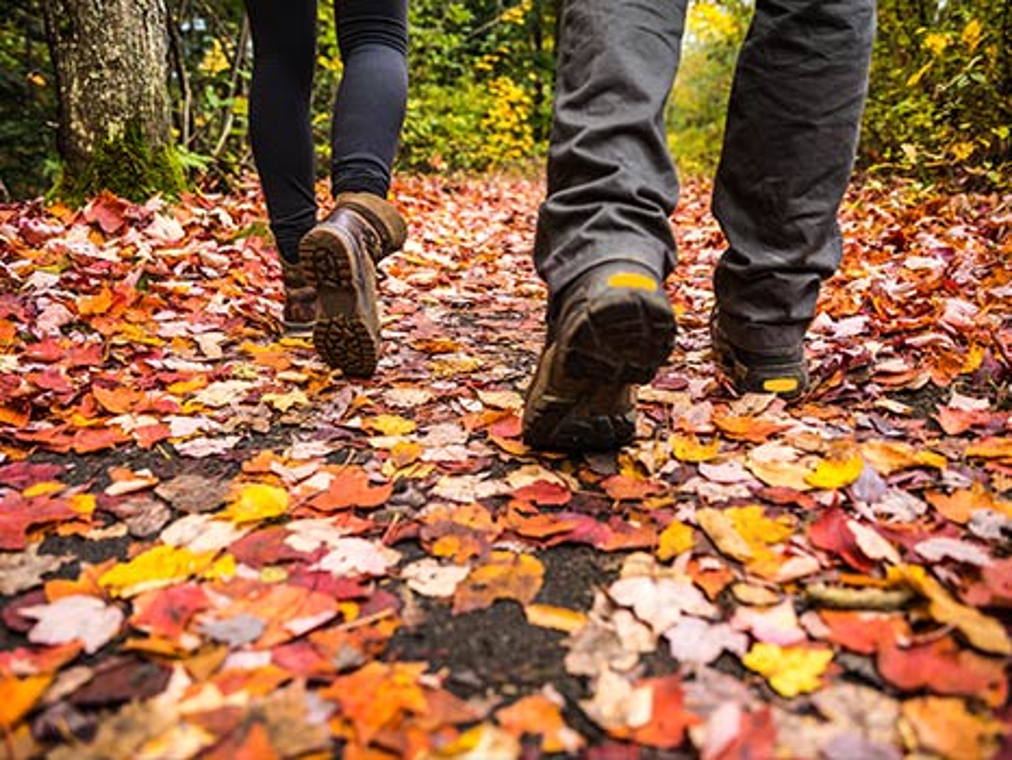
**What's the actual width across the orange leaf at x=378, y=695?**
7.1 centimetres

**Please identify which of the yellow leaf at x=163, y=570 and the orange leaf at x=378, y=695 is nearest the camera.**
The orange leaf

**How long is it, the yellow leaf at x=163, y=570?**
12.4 centimetres

